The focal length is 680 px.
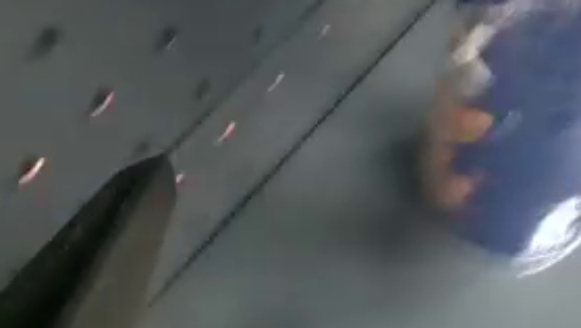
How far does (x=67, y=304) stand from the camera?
3.72 inches

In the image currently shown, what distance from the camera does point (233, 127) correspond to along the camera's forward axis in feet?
0.76

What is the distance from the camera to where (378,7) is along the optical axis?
26.7 centimetres

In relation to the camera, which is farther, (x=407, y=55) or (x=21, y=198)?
(x=407, y=55)

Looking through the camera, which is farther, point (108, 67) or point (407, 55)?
point (407, 55)

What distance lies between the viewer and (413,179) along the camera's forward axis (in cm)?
25.8

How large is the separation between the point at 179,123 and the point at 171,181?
0.273 feet

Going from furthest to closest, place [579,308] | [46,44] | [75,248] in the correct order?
[579,308]
[46,44]
[75,248]

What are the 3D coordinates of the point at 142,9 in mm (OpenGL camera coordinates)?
(-35, 38, -178)

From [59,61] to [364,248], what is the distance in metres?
0.12

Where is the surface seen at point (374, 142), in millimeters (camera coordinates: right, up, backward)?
(34, 8, -268)

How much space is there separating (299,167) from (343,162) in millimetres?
17

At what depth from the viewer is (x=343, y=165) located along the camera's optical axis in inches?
10.46

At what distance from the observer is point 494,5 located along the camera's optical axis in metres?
0.15

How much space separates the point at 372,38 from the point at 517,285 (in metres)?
0.11

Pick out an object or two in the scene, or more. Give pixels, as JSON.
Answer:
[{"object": "back blue can", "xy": [569, 50]}]

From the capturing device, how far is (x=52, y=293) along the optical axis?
96 millimetres

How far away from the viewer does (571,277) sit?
0.23 metres
